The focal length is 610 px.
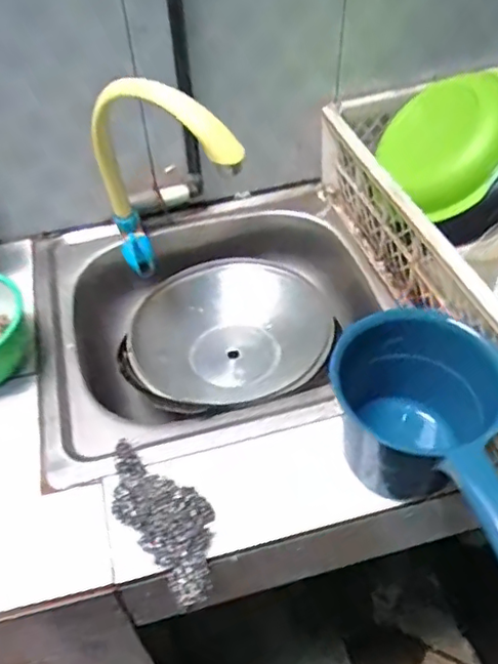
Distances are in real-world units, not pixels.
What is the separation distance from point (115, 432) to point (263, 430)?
0.147 meters

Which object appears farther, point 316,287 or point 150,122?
point 316,287

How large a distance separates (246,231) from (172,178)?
124mm

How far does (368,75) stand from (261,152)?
17.1 centimetres

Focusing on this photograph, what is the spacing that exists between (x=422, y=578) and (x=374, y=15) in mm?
1152

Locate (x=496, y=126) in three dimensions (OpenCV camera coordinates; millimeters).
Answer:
(253, -210, 631)

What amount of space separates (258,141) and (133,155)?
0.187m

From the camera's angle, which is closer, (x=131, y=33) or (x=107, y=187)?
(x=131, y=33)

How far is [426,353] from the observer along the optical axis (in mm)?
553

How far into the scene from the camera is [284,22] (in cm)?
74.2

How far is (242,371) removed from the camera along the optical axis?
782mm

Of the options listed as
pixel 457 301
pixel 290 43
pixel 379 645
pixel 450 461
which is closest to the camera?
pixel 450 461

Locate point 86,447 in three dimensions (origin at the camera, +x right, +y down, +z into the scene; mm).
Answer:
(-158, 112, 592)

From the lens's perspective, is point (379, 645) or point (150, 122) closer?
point (150, 122)

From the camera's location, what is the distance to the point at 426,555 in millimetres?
1379

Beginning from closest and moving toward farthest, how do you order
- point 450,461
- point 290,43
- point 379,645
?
point 450,461 → point 290,43 → point 379,645

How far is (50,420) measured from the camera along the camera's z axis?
593mm

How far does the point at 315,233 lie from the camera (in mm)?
855

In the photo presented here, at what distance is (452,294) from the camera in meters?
0.609

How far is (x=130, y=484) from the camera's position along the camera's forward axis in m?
0.561

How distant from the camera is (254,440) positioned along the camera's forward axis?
1.967 ft

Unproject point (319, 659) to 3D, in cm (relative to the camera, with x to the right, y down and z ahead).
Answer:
(14.6, 68.3, 127.4)

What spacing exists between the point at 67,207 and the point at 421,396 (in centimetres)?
49.8
